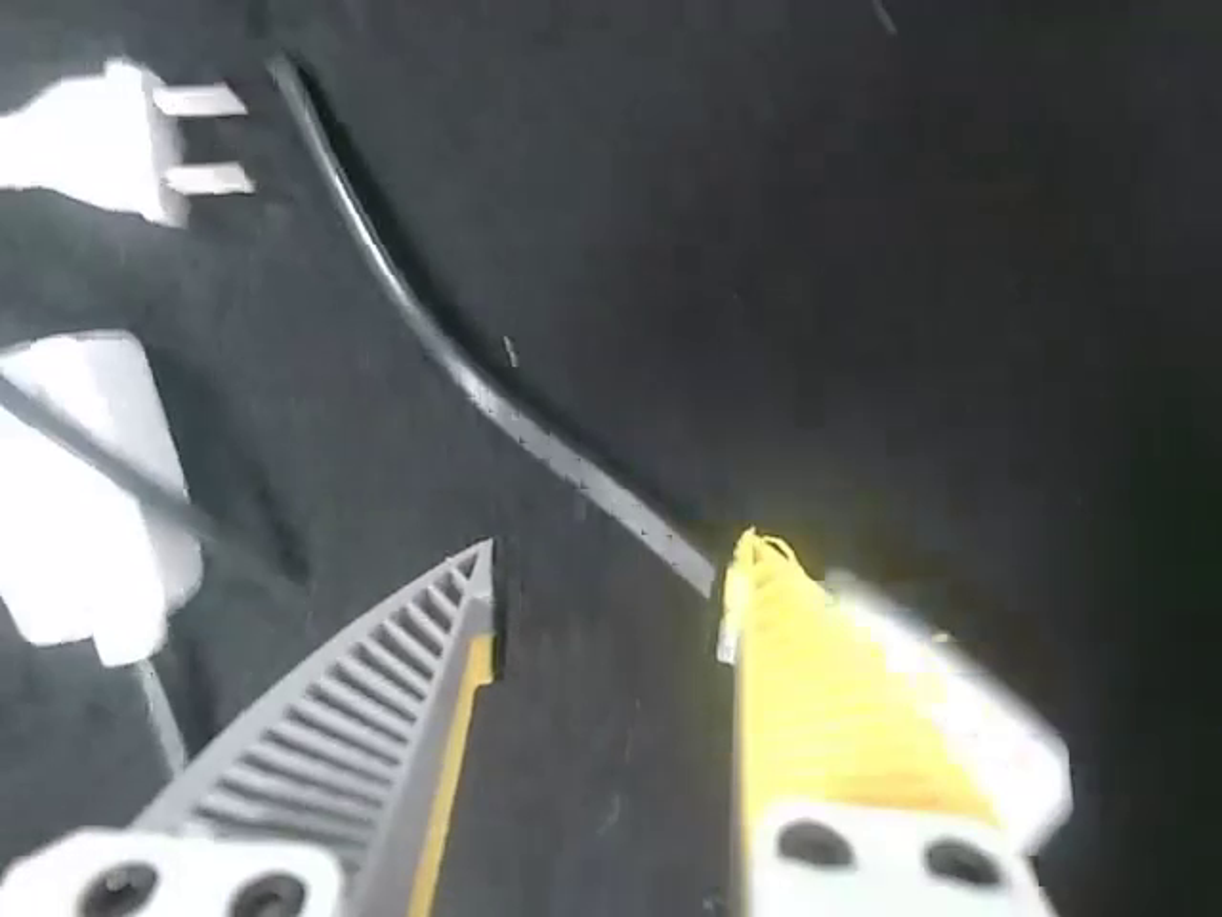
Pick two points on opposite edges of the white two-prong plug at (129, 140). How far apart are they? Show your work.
Real size ≈ 2.5 cm
Edge pixels: (114, 211), (145, 67)
Size in the image = √((145 − 114)² + (211 − 67)²) = 147 px
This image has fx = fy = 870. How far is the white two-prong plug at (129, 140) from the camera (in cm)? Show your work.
Distance from the camera = focal length × real size ÷ size in the image = 870 × 2.5 ÷ 147 = 14.8 cm
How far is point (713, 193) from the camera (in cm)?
15.2
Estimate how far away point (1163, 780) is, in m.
0.164
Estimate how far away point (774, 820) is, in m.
0.076
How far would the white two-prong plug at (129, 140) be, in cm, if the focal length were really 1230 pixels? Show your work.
Distance from the camera = focal length × real size ÷ size in the image = 1230 × 2.5 ÷ 147 = 20.9 cm
